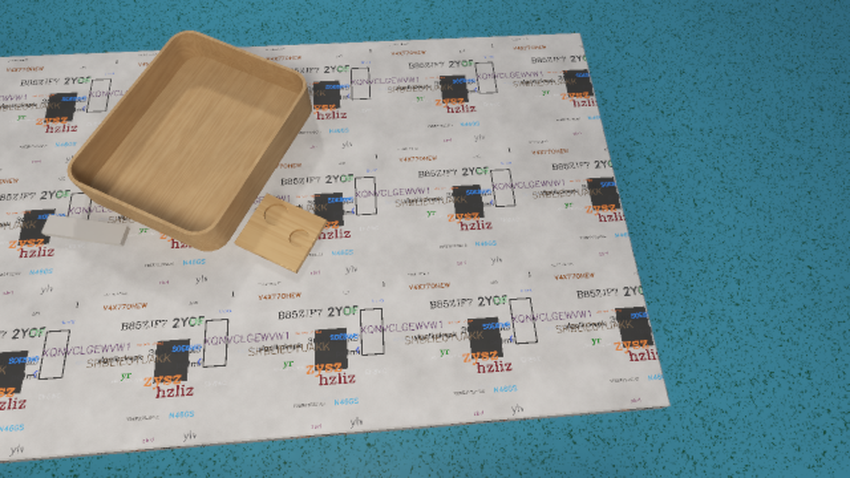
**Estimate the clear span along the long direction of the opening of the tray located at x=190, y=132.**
25 cm.

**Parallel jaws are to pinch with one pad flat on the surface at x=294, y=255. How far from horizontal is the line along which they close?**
89 degrees.

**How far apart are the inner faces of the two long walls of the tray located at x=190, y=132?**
20 cm.

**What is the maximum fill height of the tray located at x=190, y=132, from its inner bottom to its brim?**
5 cm.

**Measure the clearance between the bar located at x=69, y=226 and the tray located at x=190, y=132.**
1 cm.

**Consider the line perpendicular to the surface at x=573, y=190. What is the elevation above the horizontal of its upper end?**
90 degrees.

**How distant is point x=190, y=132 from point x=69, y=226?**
19 cm.

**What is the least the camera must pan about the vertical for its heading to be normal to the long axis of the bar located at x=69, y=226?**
8 degrees.

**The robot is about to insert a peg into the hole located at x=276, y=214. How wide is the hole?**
3 cm.

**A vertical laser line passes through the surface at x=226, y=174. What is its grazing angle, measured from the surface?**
90 degrees.

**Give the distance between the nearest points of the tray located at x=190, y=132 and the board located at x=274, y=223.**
1 cm.

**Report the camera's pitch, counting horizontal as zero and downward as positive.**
66 degrees.

